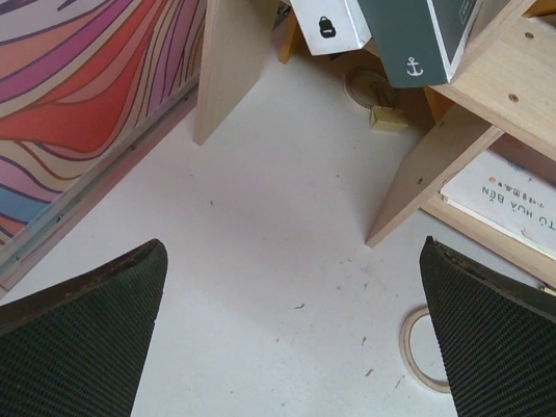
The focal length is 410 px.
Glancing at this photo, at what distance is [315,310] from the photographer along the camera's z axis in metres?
0.452

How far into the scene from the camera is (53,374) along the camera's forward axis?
0.273 feet

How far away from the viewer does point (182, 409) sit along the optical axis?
0.381m

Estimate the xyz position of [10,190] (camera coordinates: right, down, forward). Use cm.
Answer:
(-26.6, -1.8, 41.6)

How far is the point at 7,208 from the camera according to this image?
428 mm

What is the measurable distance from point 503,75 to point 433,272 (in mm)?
252

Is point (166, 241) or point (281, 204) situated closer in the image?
point (166, 241)

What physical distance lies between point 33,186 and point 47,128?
73 millimetres

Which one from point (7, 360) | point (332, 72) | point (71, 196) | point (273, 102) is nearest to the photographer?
point (7, 360)

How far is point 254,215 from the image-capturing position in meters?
0.488

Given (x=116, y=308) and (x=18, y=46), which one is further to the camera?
(x=18, y=46)

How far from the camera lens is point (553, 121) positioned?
0.984 ft

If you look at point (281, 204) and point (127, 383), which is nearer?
point (127, 383)

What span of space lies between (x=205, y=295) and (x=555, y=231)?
1.199 ft

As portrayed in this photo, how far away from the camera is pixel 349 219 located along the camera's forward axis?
515mm

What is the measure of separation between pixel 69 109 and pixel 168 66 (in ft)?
0.535

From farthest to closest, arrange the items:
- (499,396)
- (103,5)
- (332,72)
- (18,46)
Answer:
(332,72) > (103,5) > (18,46) > (499,396)

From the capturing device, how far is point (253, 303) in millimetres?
440

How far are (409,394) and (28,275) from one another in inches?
16.02

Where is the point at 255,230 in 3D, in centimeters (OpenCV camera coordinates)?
(-2.6, 2.5, 48.0)

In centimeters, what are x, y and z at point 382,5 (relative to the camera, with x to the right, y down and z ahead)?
(6.0, -11.5, 22.6)

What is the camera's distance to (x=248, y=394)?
0.399m

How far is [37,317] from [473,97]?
299 mm
